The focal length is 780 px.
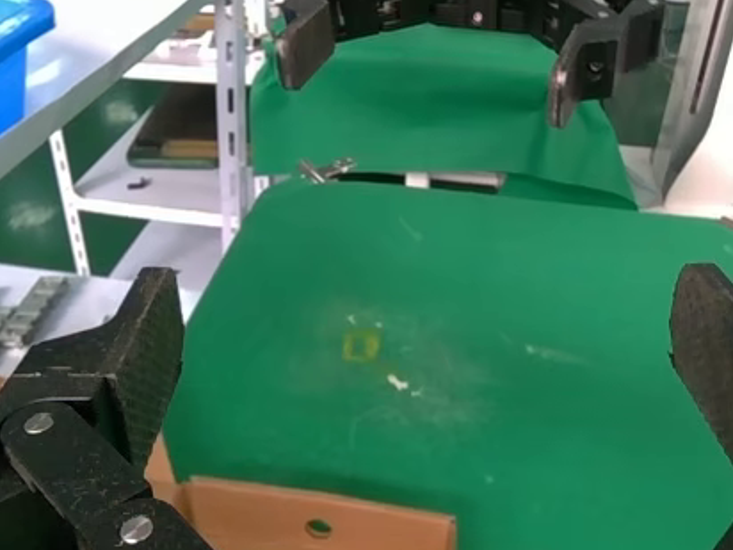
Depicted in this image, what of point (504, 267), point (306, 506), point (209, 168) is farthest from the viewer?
point (209, 168)

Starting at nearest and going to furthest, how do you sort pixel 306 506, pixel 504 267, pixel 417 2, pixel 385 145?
pixel 417 2 < pixel 306 506 < pixel 504 267 < pixel 385 145

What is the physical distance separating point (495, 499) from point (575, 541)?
0.06 m

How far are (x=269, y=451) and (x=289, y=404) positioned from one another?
0.05 metres

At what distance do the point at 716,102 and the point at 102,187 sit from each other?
144.3cm

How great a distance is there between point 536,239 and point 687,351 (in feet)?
2.34

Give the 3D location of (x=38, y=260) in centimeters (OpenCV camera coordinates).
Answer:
(-87.1, -3.9, 205.7)

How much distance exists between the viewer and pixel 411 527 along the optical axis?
1.664ft

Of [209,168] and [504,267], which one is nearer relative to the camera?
[504,267]

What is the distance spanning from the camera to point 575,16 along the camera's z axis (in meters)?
0.30

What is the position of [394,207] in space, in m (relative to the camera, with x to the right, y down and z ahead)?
(0.032, -0.079, 0.891)

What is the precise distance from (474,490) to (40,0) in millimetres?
435

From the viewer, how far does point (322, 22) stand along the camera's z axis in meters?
0.31

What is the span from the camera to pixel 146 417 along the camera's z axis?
0.13 meters

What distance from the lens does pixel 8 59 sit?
39.6 cm

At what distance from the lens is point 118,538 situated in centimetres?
8.7

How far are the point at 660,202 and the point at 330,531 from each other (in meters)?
1.71

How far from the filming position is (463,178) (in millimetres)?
1427

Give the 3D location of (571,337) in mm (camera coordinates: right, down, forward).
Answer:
(191, 57, 722)

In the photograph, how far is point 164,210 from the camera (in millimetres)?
1678

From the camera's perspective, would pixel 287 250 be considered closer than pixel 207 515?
No

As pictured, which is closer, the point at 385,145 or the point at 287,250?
the point at 287,250

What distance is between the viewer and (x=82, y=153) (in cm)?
248.1
